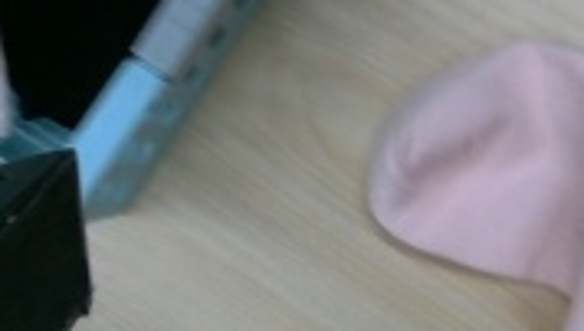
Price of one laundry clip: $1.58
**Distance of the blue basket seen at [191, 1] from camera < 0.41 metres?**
Yes.

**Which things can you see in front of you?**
I can see a soft pink fabric item, a light blue object with holes along its side, and a dark angular shape on a wood-grain surface.

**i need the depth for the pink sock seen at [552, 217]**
~0.236 metres.

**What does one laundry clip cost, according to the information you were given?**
One laundry clip costs $1.58.

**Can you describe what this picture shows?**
It is a close view of a light wood-grain surface with a pink fabric item on the right and a blue and grey object with a dark shape near it on the left.

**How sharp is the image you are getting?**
Blurry and soft

